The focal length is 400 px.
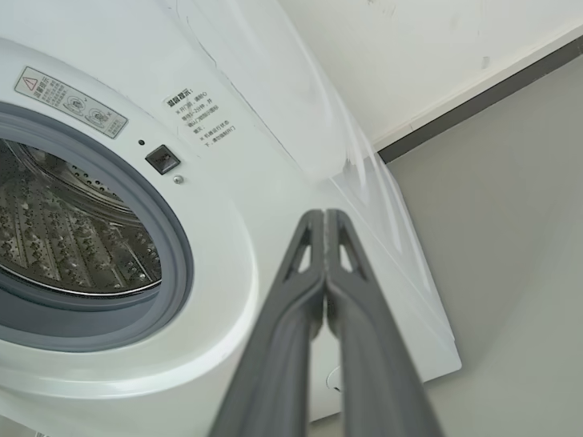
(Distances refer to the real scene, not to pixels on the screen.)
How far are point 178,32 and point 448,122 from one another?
825mm

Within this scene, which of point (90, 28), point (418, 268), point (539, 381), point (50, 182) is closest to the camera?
point (90, 28)

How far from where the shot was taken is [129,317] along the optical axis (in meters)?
0.533

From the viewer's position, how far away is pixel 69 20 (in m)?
0.266

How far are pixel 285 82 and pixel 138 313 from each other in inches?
13.63

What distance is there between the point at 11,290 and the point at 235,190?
410 millimetres

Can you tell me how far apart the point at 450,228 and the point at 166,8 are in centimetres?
64.1

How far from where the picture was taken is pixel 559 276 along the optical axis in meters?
0.551

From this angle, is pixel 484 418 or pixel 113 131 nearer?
pixel 113 131

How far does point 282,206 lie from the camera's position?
1.180ft

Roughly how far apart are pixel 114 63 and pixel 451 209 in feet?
2.215

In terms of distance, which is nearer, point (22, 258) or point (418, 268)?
point (418, 268)

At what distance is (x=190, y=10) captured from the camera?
292mm

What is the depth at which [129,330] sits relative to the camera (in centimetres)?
51.1

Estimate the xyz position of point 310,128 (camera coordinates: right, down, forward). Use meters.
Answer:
(0.021, -0.103, 0.447)

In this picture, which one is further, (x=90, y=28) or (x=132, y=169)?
(x=132, y=169)

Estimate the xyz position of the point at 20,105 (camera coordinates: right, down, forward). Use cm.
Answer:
(-22.1, -9.3, 32.7)

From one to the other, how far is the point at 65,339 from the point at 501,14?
3.208 ft

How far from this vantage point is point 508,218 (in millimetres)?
673

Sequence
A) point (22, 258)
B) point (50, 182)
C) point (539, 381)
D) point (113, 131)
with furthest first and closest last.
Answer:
1. point (50, 182)
2. point (22, 258)
3. point (539, 381)
4. point (113, 131)

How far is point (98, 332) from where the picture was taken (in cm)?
52.8

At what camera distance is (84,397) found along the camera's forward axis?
0.575 metres

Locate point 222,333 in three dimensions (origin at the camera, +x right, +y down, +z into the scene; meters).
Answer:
(-0.086, 0.143, 0.507)
